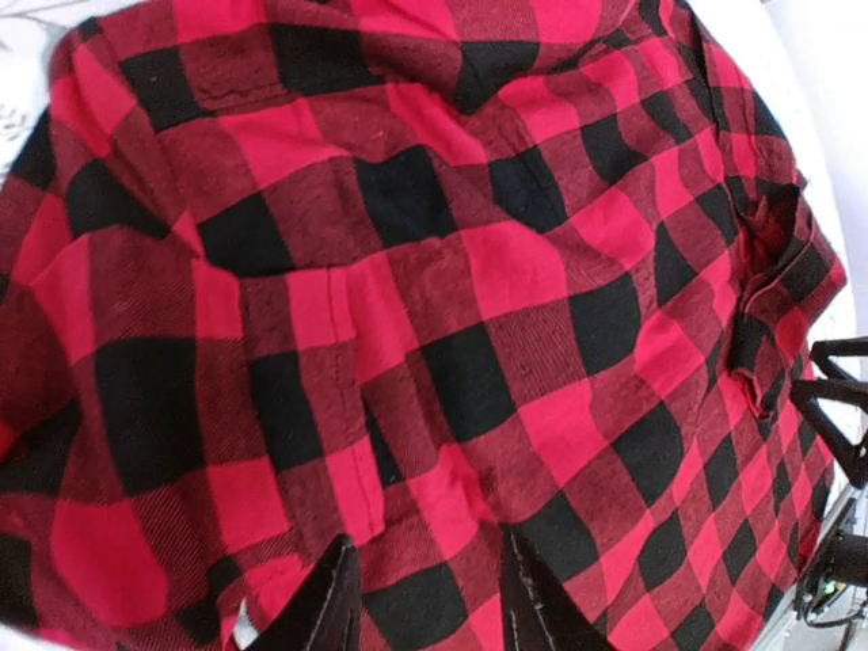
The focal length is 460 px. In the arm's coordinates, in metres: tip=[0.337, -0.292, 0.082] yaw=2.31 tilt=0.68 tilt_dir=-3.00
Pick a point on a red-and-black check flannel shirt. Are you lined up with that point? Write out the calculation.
Red-and-black check flannel shirt: pixel (408, 277)
Going straight down, the gripper lands at: (352, 483)
Error right in the image ≈ 0.023 m
Error up in the image ≈ 0.076 m
Image right, in the arm's axes = (cos(yaw), sin(yaw)) = (cos(2.31), sin(2.31)) = (-0.674, 0.739)
Image up, in the arm's axes = (-sin(yaw), cos(yaw)) = (-0.739, -0.674)
Move = error right × image right + error up × image up = 0.023 × (-0.674, 0.739) + 0.076 × (-0.739, -0.674) = (-0.072, -0.034) m
Goal = tip + move = (0.337, -0.292) + (-0.072, -0.034) = (0.265, -0.326) m
Length of the move = √((-0.072)² + (-0.034)²) = 0.080 m
Lined up (within 0.02 m)? 0.080 ≥ 0.02, so no
